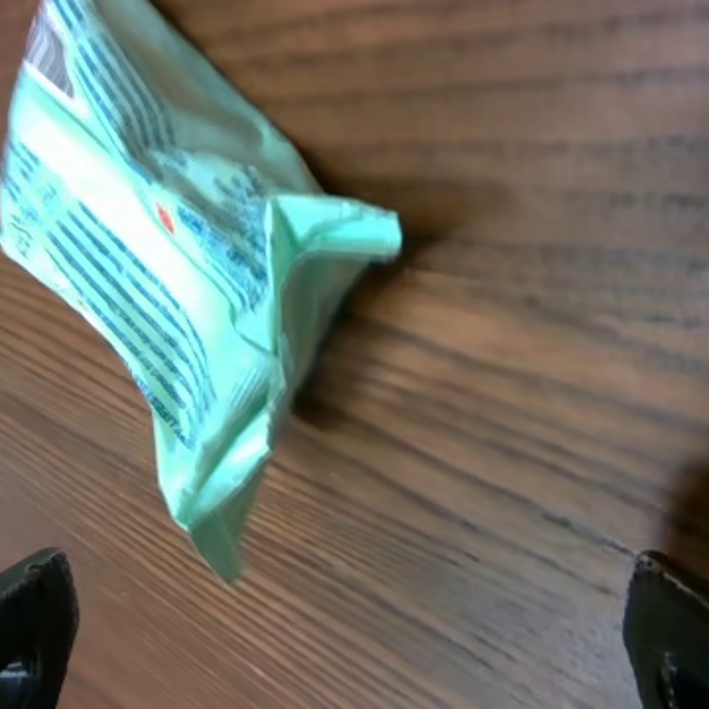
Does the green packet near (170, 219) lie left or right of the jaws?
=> Left, no doubt.
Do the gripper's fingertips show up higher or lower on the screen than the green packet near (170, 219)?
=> The gripper's fingertips are lower in the image.
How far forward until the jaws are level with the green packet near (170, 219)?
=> The green packet near (170, 219): 1.4 in.
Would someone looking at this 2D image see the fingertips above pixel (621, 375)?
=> No.
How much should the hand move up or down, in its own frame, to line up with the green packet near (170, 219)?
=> Move the gripper 1.8 in up.
